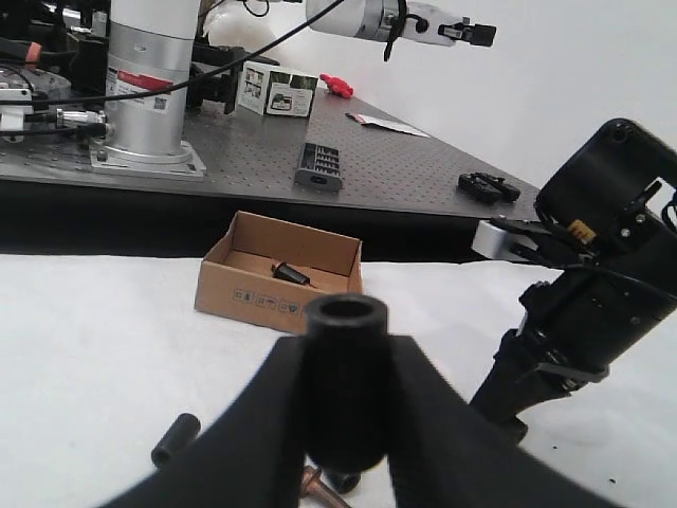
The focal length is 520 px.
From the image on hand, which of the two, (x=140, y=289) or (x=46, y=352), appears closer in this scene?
(x=46, y=352)

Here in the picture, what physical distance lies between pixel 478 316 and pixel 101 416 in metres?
0.42

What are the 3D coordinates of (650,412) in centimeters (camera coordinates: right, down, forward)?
(30.3, 17.6, 51.4)

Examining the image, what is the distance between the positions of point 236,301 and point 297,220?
0.723 feet

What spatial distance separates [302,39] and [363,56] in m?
0.55

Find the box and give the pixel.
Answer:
(280,277)

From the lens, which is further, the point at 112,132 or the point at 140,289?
the point at 112,132

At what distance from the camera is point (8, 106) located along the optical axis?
60.1 centimetres

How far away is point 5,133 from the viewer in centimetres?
58.8

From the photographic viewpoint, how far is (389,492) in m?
0.34

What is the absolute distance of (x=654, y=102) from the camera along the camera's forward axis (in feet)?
2.95

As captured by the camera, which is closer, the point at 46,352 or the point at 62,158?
the point at 46,352

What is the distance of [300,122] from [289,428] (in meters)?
1.12

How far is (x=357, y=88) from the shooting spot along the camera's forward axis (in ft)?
6.00

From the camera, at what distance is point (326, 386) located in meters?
0.10

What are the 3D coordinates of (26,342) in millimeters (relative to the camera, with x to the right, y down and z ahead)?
(-234, 83, 395)

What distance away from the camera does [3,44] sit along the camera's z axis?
664 millimetres

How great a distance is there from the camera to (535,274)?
796 millimetres
